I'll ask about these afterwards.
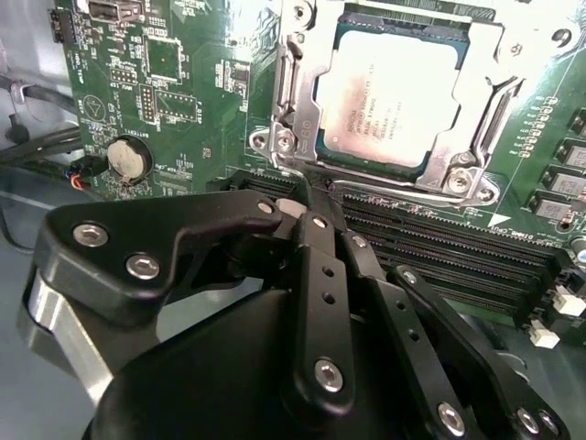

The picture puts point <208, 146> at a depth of 17 centimetres.
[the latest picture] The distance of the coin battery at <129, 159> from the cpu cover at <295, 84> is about 9 centimetres.
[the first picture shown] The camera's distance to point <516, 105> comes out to 12 centimetres.
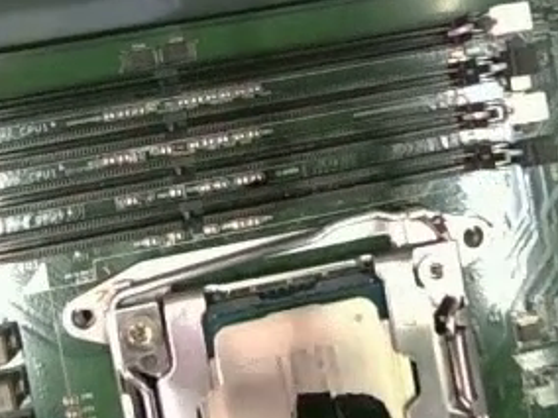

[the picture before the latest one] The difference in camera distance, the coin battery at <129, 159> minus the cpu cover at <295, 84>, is 4 centimetres.
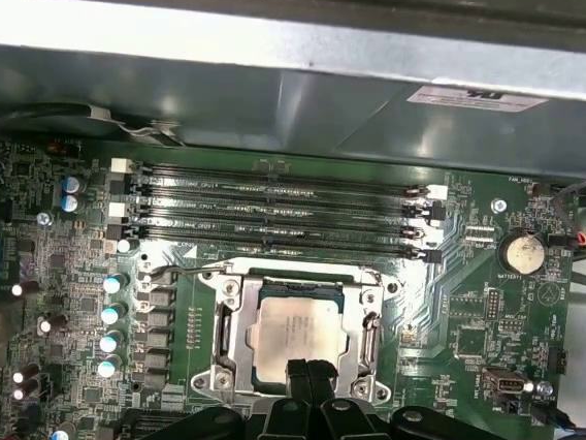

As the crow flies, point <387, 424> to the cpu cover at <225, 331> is 11 centimetres.
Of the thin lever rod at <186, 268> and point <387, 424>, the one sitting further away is the thin lever rod at <186, 268>.
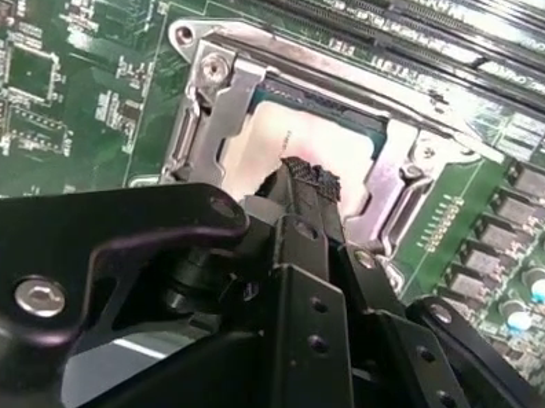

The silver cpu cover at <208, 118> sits 17 centimetres from the camera.
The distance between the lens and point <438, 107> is 17 centimetres.
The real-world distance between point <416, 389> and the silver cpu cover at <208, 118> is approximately 11 centimetres.
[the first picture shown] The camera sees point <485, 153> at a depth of 13 centimetres.
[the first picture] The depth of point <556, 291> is 14 centimetres.
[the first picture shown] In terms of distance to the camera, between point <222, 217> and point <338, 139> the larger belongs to point <338, 139>.
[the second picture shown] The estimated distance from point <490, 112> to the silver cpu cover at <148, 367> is 10 centimetres.
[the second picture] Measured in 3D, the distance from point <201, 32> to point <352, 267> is 6 centimetres.
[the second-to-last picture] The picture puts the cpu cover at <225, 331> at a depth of 20 centimetres.
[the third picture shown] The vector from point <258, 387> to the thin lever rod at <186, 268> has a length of 7 centimetres.
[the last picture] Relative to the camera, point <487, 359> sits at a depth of 11 centimetres.
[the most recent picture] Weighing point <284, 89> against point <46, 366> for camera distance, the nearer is point <46, 366>.
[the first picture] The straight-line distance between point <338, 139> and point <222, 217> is 6 centimetres.
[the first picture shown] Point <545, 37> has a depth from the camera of 11 centimetres.
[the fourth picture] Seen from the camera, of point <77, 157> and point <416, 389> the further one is point <77, 157>.
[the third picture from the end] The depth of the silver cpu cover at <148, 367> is 18 centimetres.
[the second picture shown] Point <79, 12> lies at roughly 17 centimetres from the camera.
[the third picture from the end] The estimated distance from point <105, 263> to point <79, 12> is 6 centimetres.
